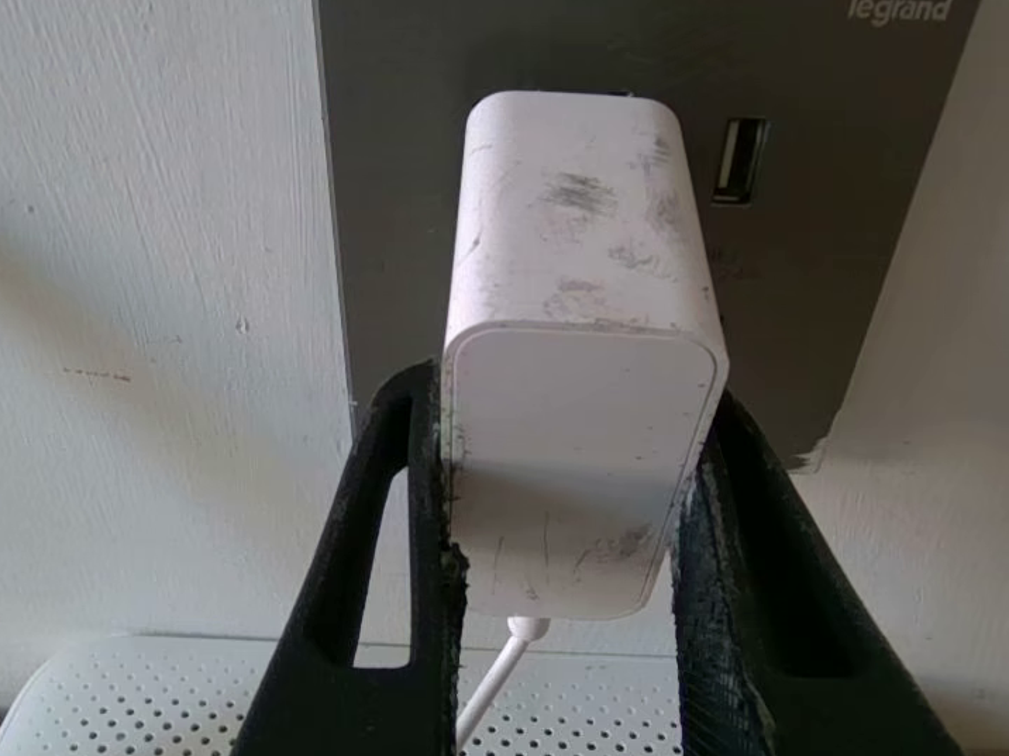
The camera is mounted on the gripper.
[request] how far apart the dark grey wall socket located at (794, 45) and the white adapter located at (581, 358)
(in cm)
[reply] ~5.7 centimetres
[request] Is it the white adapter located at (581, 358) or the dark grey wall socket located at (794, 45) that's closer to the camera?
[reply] The white adapter
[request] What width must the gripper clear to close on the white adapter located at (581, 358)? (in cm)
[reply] ~3.0 centimetres
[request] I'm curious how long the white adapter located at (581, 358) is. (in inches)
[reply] ~2.8 inches
